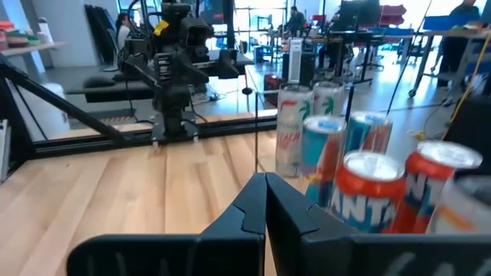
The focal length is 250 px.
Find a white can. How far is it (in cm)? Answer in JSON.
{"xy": [295, 96], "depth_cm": 37.1}
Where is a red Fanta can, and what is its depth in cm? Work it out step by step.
Position in the image: (439, 157)
Edges: (401, 213), (457, 144)
Size in pixels = √((457 − 401)² + (213 − 144)²) = 89 px
Real size ≈ 10.0 cm
Depth = focal length × real size ÷ size in pixels = 250 × 10.0 ÷ 89 = 28.1 cm
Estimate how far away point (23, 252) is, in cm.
36.0
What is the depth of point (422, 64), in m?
3.756
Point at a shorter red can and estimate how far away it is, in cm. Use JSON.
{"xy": [369, 191], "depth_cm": 22.5}
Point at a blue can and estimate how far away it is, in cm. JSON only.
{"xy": [324, 127], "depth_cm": 30.4}
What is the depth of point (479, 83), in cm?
328.7
